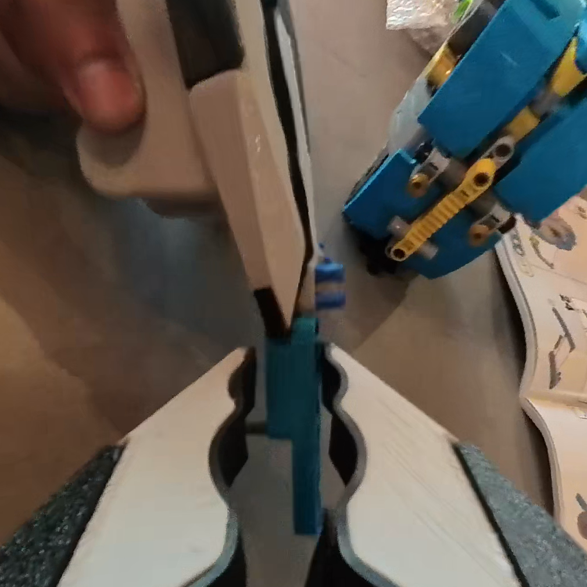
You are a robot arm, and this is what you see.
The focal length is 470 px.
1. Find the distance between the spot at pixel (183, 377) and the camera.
About 0.177 metres.
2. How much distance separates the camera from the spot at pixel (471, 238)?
Maybe 0.199 metres.
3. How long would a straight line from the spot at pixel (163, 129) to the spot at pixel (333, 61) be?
Roughly 0.215 metres.
